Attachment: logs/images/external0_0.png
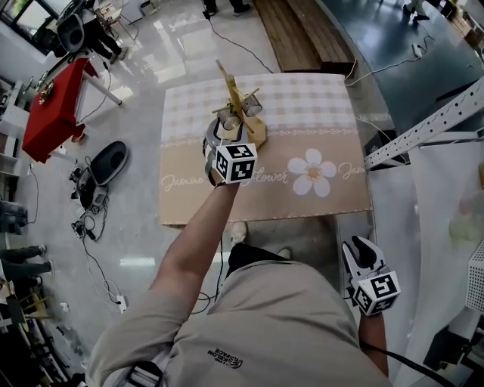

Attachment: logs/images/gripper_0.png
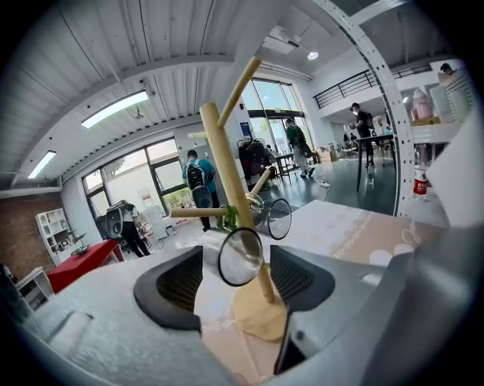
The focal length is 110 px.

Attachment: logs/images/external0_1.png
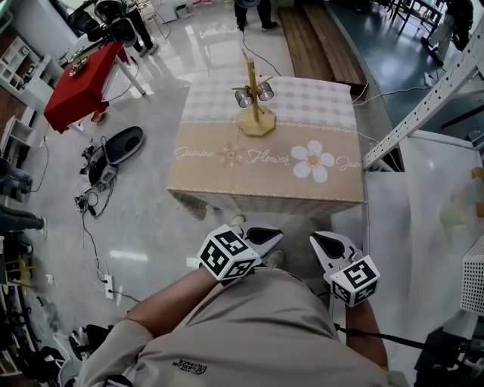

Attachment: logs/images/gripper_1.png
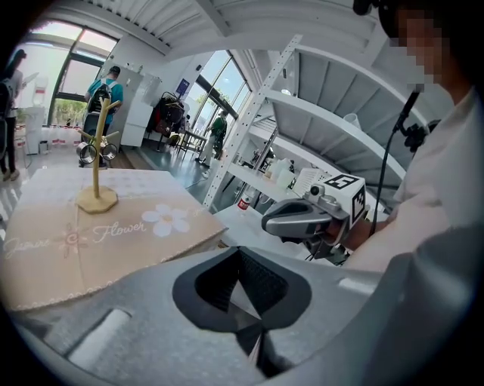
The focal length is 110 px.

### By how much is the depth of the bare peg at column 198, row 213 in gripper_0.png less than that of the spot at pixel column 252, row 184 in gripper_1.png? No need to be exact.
0.4 meters

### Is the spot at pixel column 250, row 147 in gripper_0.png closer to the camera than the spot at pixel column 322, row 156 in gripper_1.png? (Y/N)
N

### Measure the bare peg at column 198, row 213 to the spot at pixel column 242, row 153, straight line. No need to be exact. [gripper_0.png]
3.3 meters

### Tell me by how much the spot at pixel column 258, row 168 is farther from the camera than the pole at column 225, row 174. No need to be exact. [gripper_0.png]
2.9 meters

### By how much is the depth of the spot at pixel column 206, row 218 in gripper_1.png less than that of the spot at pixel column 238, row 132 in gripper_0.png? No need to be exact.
2.8 meters

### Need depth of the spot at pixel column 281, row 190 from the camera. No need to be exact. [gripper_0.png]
2.7 meters

